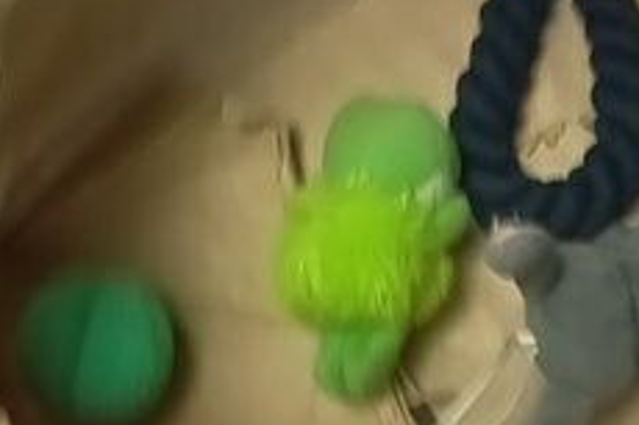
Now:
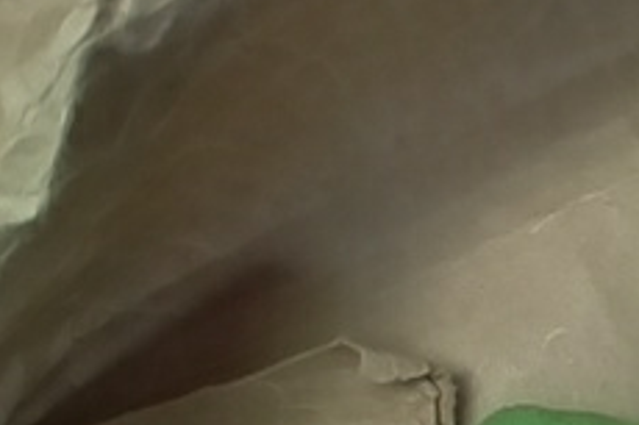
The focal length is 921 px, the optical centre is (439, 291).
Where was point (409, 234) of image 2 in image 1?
[248, 45]
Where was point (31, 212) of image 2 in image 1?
out of view
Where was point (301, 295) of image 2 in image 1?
[185, 95]
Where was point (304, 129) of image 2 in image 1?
out of view
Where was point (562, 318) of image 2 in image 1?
[352, 81]
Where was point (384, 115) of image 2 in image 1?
out of view
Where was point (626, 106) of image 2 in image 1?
out of view
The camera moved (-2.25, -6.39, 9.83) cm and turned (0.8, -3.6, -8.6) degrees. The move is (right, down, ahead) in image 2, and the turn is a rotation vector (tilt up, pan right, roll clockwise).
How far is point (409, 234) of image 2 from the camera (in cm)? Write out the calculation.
Match in image 1: (248, 45)
Lens distortion: small
With the camera's turn undone = (248, 45) rotated by (-0.8, 3.6, 8.6) degrees = (345, 40)
Parallax in y = 40 − 234 = -194 px
Pixels from centre = 40 − 291 = -251 px
Depth = (focal length × move down − pixels from centre × move ahead) / parallax = (921 × (-6.39) − (-251) × 9.83) / (-194) = (-5885.19 − (-2467.33)) / (-194) = -3417.86 / (-194) = 17.6 cm
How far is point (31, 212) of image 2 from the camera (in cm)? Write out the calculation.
Match in image 1: out of view, so can't triangulate
Estimated depth ≈ 8.5 cm
